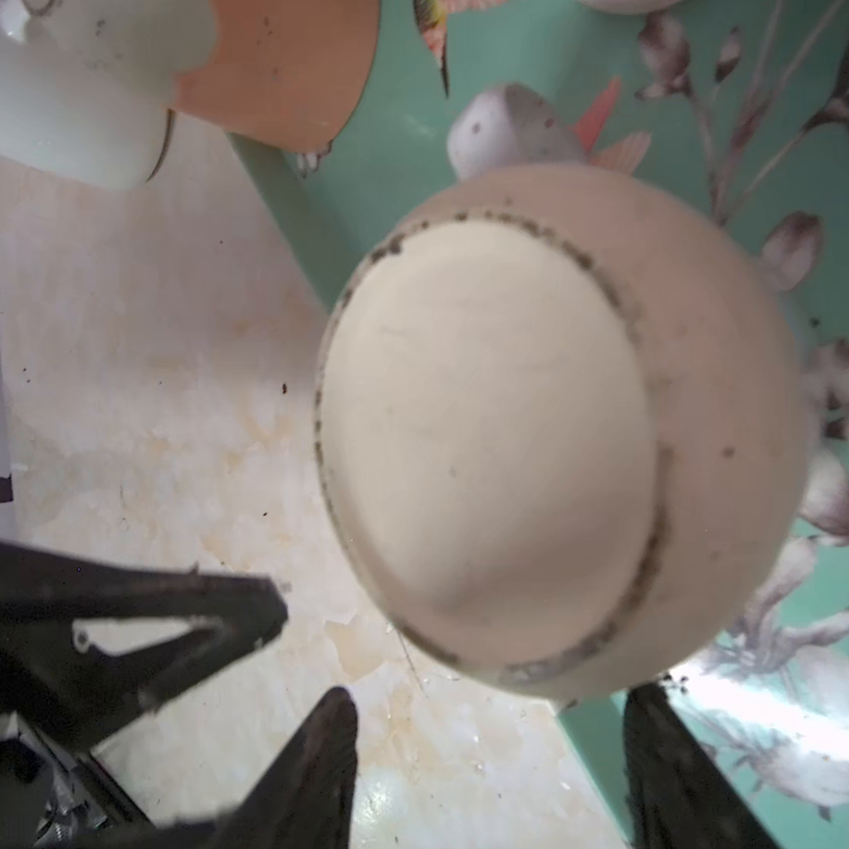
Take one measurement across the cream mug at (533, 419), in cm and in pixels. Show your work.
Physical size ≈ 7.8 cm
Edge pixels: (327, 331), (788, 528)
Apparent size = √((788 - 327)² + (528 - 331)²) = 501 px
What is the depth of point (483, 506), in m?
0.079
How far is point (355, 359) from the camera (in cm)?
9.3
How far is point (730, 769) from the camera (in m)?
0.154
